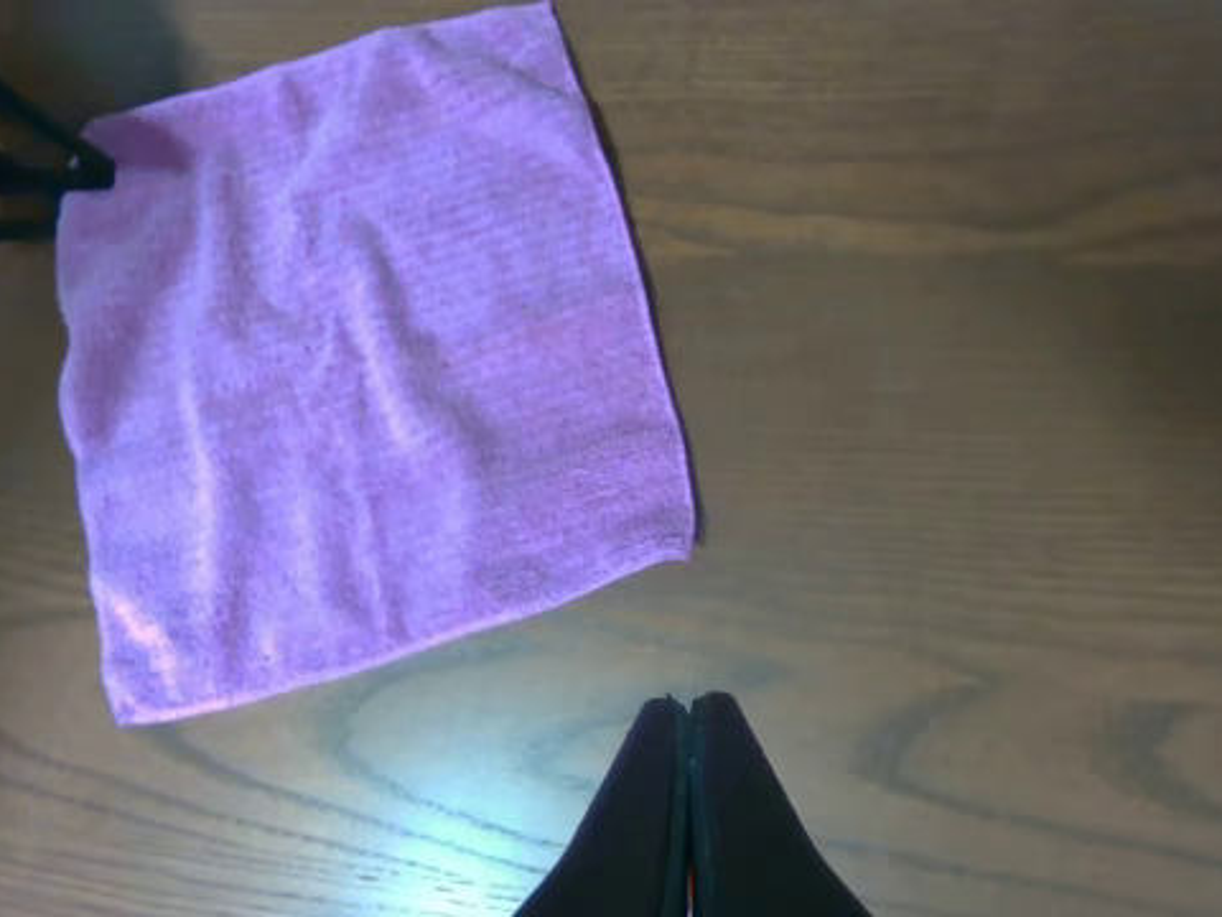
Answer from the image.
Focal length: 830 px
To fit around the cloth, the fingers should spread 29 centimeters.
